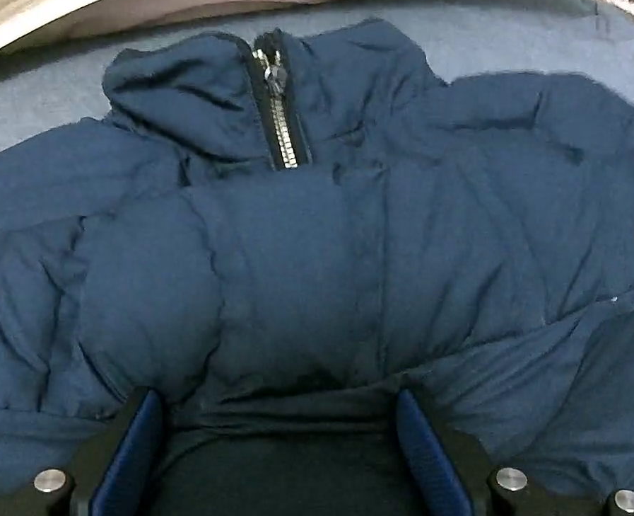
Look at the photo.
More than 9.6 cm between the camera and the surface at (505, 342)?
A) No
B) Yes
B
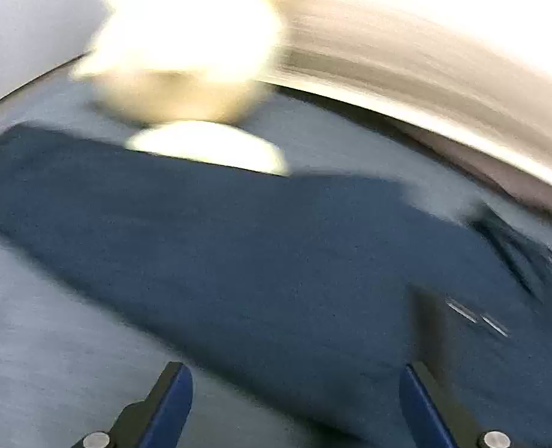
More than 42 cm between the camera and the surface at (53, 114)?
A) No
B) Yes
A
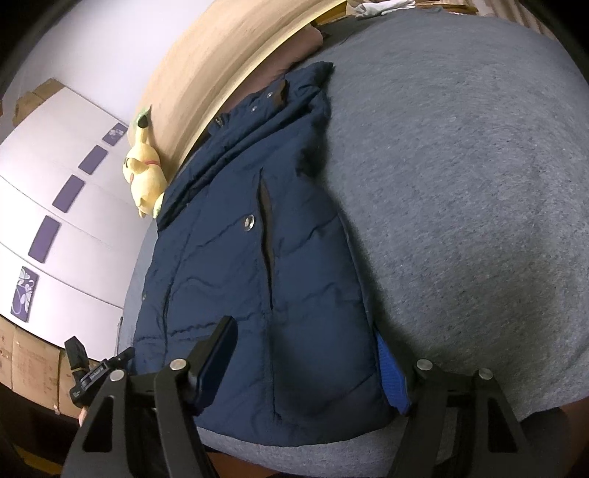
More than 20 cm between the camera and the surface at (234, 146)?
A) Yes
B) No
A
